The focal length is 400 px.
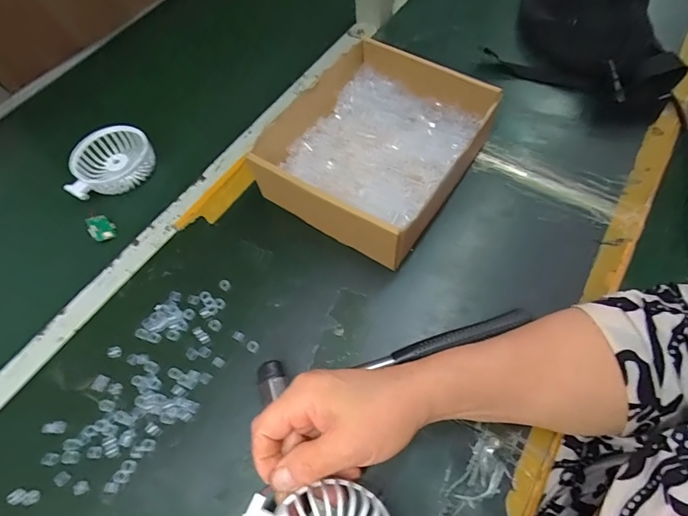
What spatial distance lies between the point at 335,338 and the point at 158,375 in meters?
0.157

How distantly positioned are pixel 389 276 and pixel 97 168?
0.383 metres

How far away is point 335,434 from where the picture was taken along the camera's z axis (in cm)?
24.8

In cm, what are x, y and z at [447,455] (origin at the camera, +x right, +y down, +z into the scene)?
(8.1, 15.4, 31.2)

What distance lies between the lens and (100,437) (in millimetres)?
326

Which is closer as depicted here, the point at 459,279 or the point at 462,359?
the point at 462,359

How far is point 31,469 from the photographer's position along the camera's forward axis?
0.317 meters

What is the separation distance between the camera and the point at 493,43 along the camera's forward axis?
57.2 cm

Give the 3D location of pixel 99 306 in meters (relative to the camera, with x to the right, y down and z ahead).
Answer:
(-0.242, 0.047, 0.395)

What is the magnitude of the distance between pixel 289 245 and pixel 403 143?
0.164 meters

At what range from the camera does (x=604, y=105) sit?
1.491ft

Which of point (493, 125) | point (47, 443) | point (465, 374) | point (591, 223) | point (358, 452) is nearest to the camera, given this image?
point (358, 452)

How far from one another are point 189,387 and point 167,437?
4.0cm

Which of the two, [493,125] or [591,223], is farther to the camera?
[493,125]

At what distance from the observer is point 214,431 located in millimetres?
328

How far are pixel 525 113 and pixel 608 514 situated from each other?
1.304ft

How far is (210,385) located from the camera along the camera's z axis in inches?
13.54

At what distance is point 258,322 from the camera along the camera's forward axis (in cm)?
37.2

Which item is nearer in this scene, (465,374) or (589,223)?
(465,374)

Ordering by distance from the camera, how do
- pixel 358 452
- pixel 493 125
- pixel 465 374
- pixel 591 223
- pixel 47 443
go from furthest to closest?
pixel 493 125
pixel 591 223
pixel 47 443
pixel 465 374
pixel 358 452

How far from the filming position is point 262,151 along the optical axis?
1.288 feet

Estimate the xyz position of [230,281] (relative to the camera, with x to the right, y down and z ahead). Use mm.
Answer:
(-111, 23, 391)

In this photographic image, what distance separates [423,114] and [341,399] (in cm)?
32.1
